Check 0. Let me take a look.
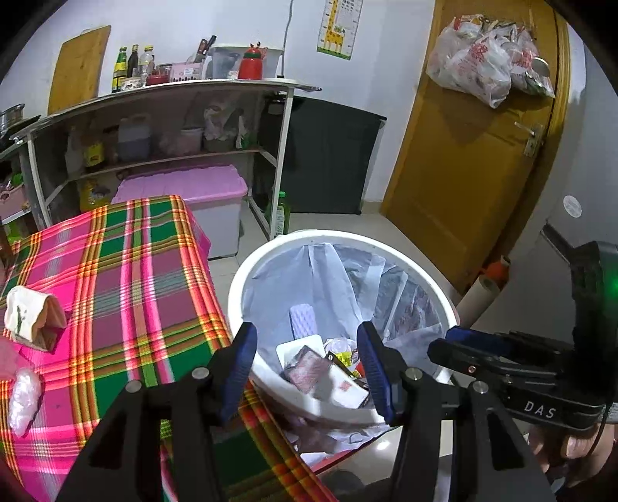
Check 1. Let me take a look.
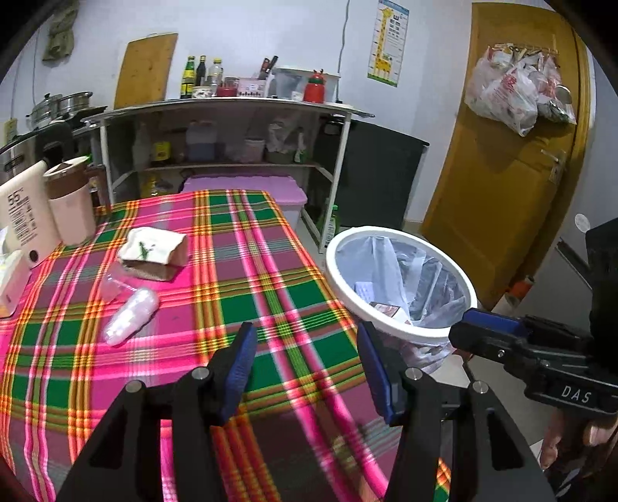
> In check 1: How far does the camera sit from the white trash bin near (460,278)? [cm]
I'd estimate 33.3 cm.
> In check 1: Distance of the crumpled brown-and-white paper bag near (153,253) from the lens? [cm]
Somewhere near 22.1 cm.
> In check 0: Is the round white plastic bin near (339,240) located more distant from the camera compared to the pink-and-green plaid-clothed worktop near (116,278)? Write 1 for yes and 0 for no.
1
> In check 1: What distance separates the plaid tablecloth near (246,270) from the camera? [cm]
Around 28.1 cm.
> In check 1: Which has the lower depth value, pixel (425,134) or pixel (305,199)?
That's pixel (305,199).
